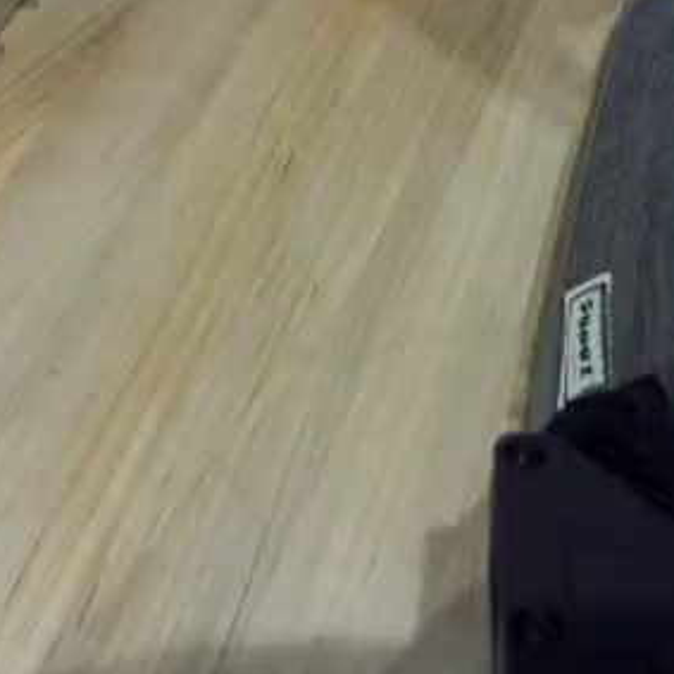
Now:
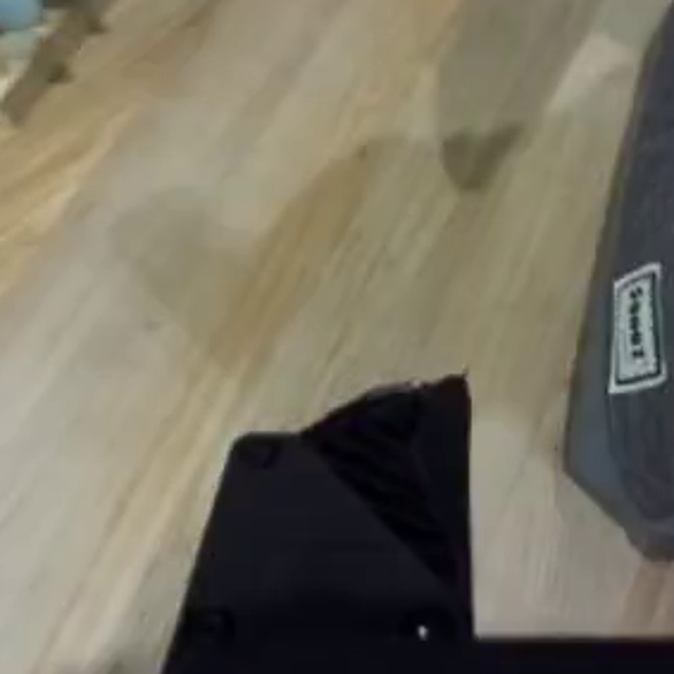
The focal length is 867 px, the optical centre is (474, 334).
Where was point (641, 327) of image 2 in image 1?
[590, 342]
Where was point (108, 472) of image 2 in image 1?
[6, 538]
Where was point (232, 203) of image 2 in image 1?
[141, 233]
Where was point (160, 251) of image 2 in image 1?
[63, 289]
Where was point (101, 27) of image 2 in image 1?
out of view
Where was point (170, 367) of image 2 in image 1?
[74, 417]
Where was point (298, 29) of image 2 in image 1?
[212, 43]
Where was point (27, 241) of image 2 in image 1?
out of view
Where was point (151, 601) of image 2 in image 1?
out of view
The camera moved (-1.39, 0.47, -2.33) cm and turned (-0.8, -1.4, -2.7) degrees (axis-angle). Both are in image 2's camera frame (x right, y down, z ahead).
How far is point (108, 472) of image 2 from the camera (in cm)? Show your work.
Match in image 1: (6, 538)
Lens distortion: small
Corrected for the turn = (6, 538) rotated by (0.8, 1.4, 2.7) degrees = (26, 501)
Shift in x = 26 - 108 = -82 px
Pixels from centre = 26 - 474 = -448 px
Depth = (focal length * move right - pixels from centre * move ahead) / shift = (867 * (-1.39) - (-448) * (-2.33)) / (-82) = (-1205.13 - 1043.84) / (-82) = -2248.97 / (-82) = 27.4 cm
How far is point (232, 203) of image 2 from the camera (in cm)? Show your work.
Match in image 1: (141, 233)
Lens distortion: small
Corrected for the turn = (141, 233) rotated by (0.8, 1.4, 2.7) degrees = (170, 207)
Shift in x = 170 - 232 = -62 px
Pixels from centre = 170 - 474 = -304 px
Depth = (focal length * move right - pixels from centre * move ahead) / shift = (867 * (-1.39) - (-304) * (-2.33)) / (-62) = (-1205.13 - 708.32) / (-62) = -1913.45 / (-62) = 30.9 cm
